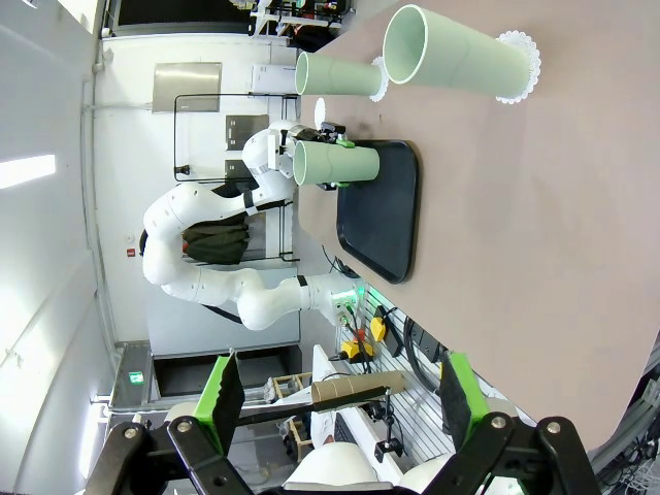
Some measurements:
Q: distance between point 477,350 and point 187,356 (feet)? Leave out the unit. 15.7
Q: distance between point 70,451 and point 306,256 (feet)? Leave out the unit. 10.4
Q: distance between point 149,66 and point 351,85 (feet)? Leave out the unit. 12.9
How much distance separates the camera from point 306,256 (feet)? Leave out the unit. 13.6
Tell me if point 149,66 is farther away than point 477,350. yes
